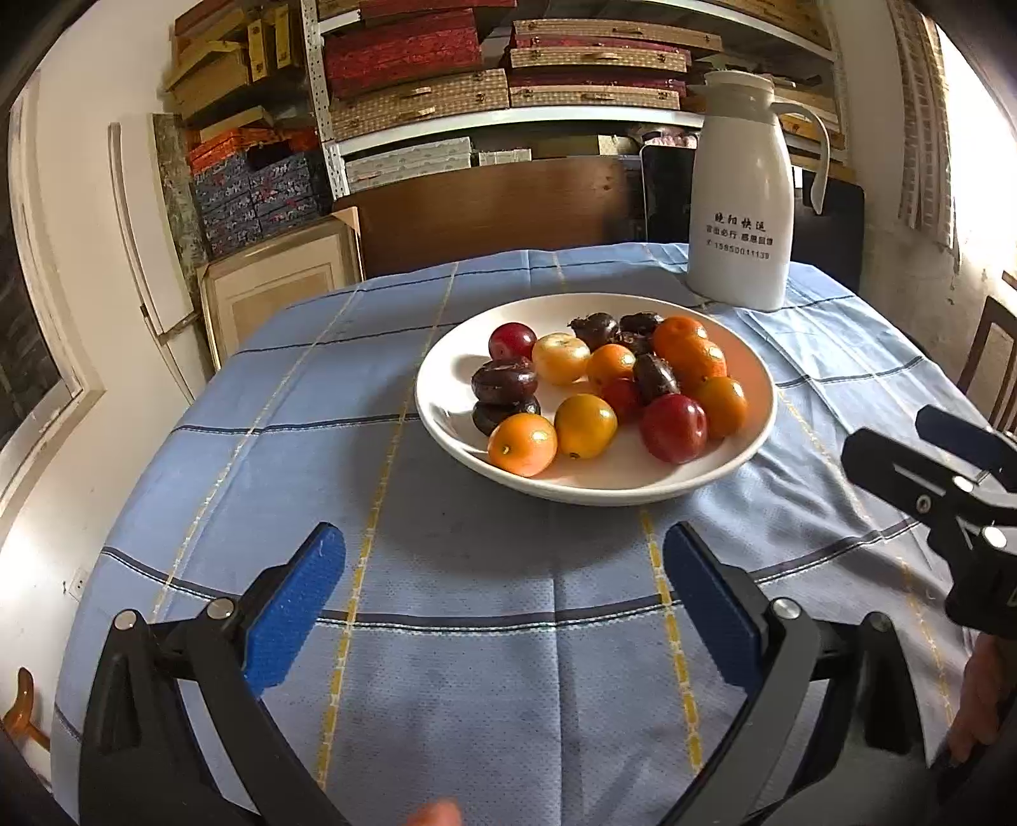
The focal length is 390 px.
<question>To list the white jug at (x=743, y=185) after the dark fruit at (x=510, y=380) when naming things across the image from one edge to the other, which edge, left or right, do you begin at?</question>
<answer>left</answer>
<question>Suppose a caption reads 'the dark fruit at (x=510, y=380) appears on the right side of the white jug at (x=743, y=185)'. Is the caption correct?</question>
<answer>no</answer>
